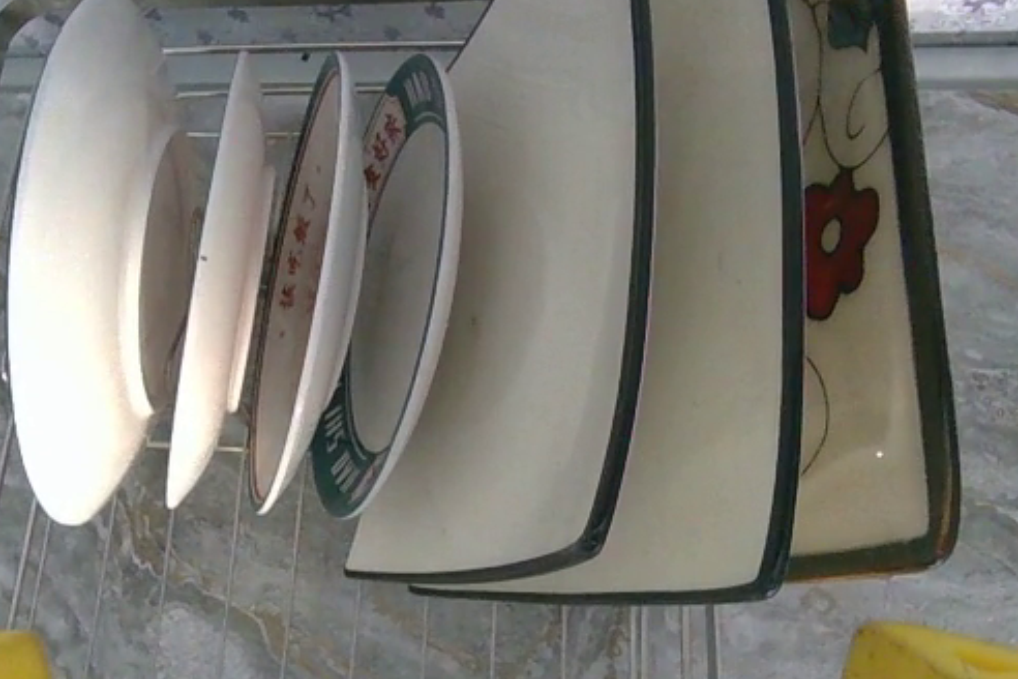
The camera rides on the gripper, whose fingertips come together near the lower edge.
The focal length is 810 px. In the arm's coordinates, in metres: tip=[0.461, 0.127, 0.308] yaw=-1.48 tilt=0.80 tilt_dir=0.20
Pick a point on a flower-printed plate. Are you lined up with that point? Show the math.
Flower-printed plate: at (841, 237)
Spot straight below the gripper: (524, 662)
Offset right in the image ≈ 0.092 m
Offset up in the image ≈ 0.099 m
Image right, in the arm's axes = (cos(yaw), sin(yaw)) = (cos(-1.48), sin(-1.48)) = (0.091, -0.996)
Image up, in the arm's axes = (-sin(yaw), cos(yaw)) = (0.996, 0.091)
Move = offset right * image right + offset up * image up = 0.092 * (0.091, -0.996) + 0.099 * (0.996, 0.091) = (0.107, -0.083) m
Goal = tip + move = (0.461, 0.127) + (0.107, -0.083) = (0.568, 0.044) m
Distance to move = sqrt(0.107^2 + (-0.083)^2) = 0.135 m
Lined up (within 0.02 m)? 0.135 >= 0.02, so no
